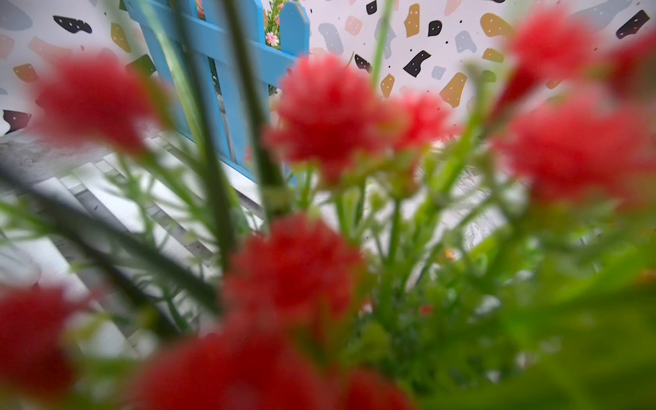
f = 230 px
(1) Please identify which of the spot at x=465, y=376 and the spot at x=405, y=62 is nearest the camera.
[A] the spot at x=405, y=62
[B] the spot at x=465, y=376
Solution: [B]
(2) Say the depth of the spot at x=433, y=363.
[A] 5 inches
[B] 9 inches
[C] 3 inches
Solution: [C]
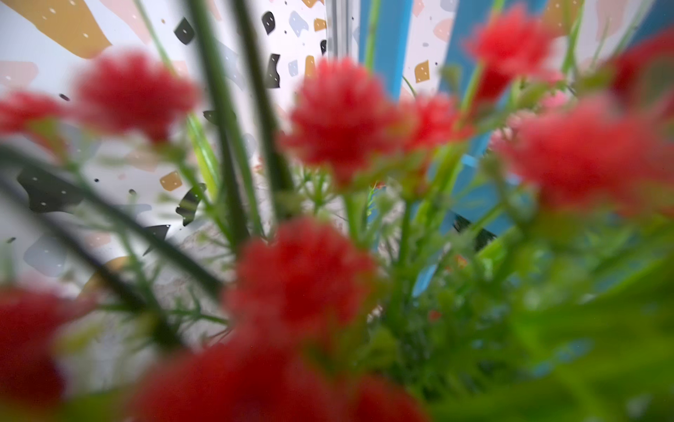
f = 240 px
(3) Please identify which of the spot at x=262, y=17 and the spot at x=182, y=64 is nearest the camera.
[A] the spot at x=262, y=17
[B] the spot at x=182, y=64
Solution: [B]
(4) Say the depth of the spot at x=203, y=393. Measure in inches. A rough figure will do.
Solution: 2 inches
